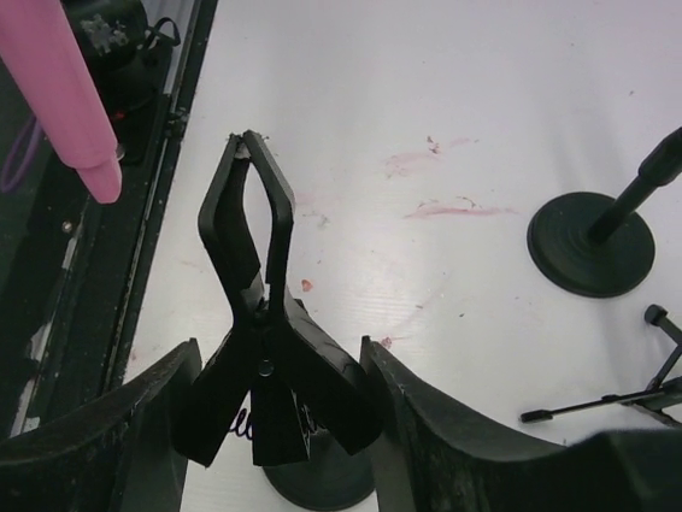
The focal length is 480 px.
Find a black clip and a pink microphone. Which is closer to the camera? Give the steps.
Black clip: at (276, 355), depth ≈ 12.5 cm
Pink microphone: at (29, 30), depth ≈ 19.2 cm
Depths: 12.5 < 19.2
Closer: black clip
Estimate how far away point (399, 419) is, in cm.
9.5
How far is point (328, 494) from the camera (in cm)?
36.9
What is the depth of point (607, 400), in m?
0.34
